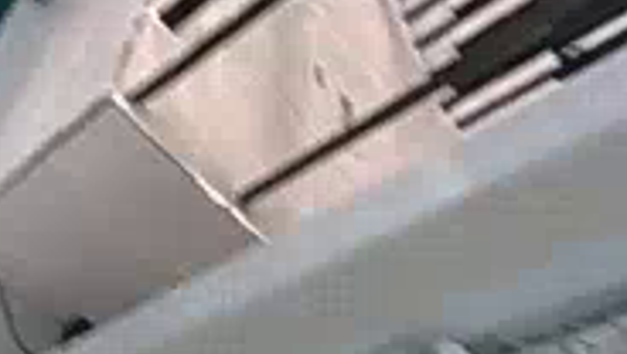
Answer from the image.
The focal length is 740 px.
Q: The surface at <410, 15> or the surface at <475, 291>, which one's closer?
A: Between the surface at <410, 15> and the surface at <475, 291>, the nearer to the camera turns out to be the surface at <475, 291>.
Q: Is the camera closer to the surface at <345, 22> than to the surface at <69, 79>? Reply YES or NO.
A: NO.
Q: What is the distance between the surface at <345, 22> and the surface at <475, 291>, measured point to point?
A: The surface at <345, 22> and the surface at <475, 291> are 2.3m apart.
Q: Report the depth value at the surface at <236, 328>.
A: In this image, the depth of the surface at <236, 328> is roughly 0.4m.
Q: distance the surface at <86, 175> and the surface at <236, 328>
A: In the real scene, the surface at <86, 175> and the surface at <236, 328> are separated by 0.9m, point to point.
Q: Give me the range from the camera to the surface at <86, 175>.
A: Along the camera's viewing axis, the surface at <86, 175> is 1.2m out.
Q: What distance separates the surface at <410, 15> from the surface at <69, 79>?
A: The real-world distance between the surface at <410, 15> and the surface at <69, 79> is approximately 2.6m.
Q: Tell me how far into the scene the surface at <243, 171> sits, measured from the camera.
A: The camera sees the surface at <243, 171> at a depth of 1.4m.
